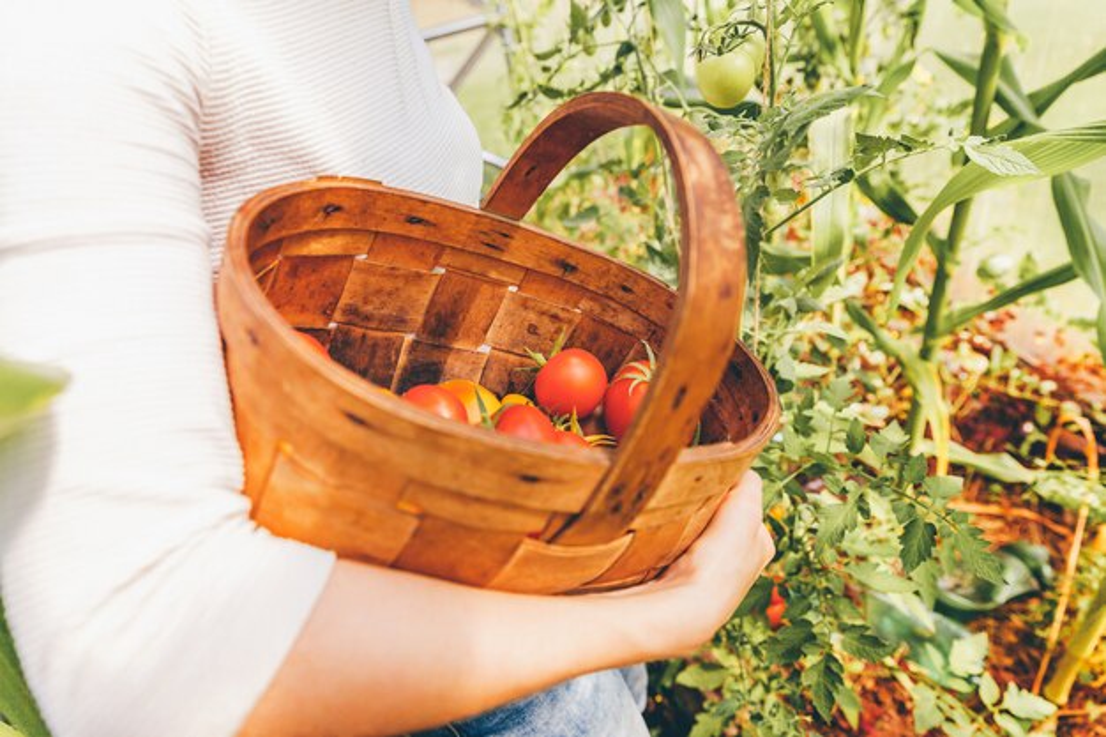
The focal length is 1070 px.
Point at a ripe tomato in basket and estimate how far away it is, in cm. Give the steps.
Position in the image: (626, 396)
Endpoints: (610, 432), (642, 361)
Apparent size = √((642 − 610)² + (432 − 361)²) = 78 px
Real size ≈ 5.8 cm
Depth = focal length × real size ÷ apparent size = 1070 × 5.8 ÷ 78 = 79.6 cm
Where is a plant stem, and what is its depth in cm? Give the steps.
Position in the image: (958, 212)
Endpoints: (912, 435), (1004, 0)
Apparent size = √((1004 − 912)² + (435 − 0)²) = 445 px
Real size ≈ 46.2 cm
Depth = focal length × real size ÷ apparent size = 1070 × 46.2 ÷ 445 = 111.1 cm
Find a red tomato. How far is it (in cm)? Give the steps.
Position in the image: (571, 384)
Endpoints: (536, 396), (605, 370)
Apparent size = √((605 − 536)² + (396 − 370)²) = 74 px
Real size ≈ 5.5 cm
Depth = focal length × real size ÷ apparent size = 1070 × 5.5 ÷ 74 = 79.5 cm
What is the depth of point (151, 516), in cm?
51.5
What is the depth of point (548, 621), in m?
0.591
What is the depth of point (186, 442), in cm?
53.4
